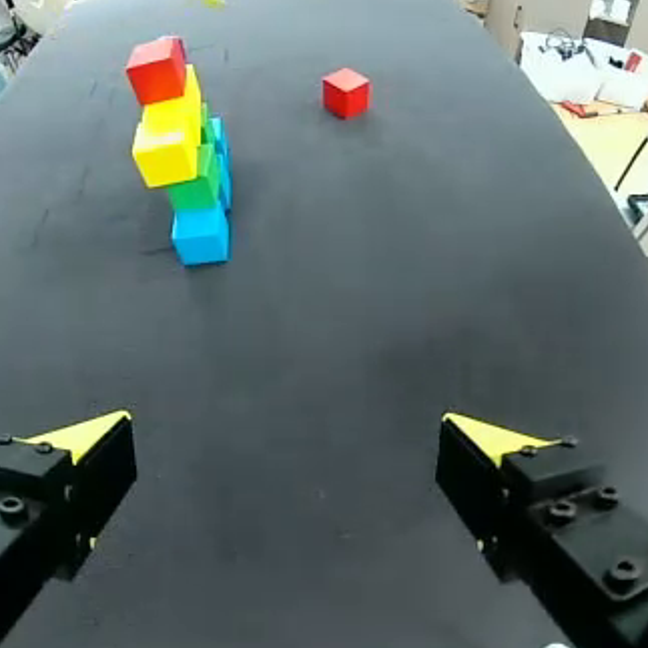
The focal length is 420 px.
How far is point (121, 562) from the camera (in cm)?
17.9
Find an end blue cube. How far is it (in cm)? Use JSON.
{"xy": [199, 231], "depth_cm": 26.1}
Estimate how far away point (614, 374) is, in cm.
21.1
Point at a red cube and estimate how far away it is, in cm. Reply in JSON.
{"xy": [155, 67], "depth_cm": 22.5}
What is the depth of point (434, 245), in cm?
27.8
